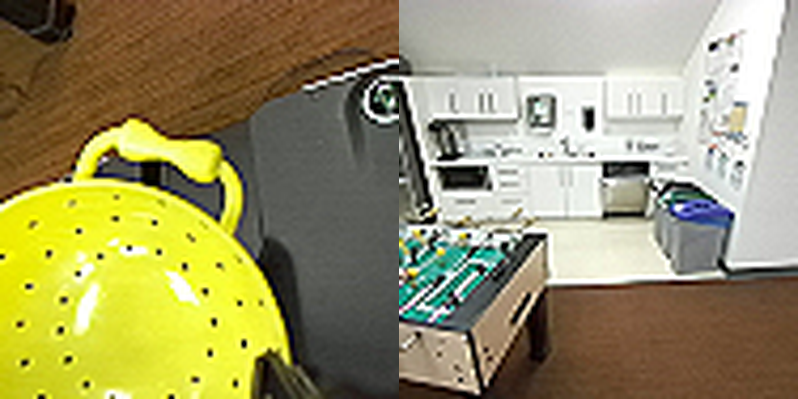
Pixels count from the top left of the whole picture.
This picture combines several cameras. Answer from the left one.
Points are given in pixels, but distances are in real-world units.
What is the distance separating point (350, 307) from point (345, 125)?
20.9 cm

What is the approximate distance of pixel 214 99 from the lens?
835mm

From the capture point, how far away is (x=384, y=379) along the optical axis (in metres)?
0.364

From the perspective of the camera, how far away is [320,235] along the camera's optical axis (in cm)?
42.6

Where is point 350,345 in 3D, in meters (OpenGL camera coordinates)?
(0.154, -0.150, -0.382)

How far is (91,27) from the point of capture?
3.431 ft

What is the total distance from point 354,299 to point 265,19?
0.645m

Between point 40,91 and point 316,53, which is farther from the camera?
point 40,91

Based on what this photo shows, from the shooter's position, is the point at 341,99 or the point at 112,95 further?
the point at 112,95

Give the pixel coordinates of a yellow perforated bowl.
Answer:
(99,303)

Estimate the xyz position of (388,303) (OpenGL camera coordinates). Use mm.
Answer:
(190, -105, -373)

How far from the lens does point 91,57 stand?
1046 millimetres

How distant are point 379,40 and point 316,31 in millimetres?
130

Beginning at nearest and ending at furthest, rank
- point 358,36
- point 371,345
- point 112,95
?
point 371,345
point 358,36
point 112,95

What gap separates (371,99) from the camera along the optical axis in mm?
423

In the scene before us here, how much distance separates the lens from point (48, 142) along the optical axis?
3.507 feet

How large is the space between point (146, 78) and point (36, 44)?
430 mm

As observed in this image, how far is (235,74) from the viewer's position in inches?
32.53
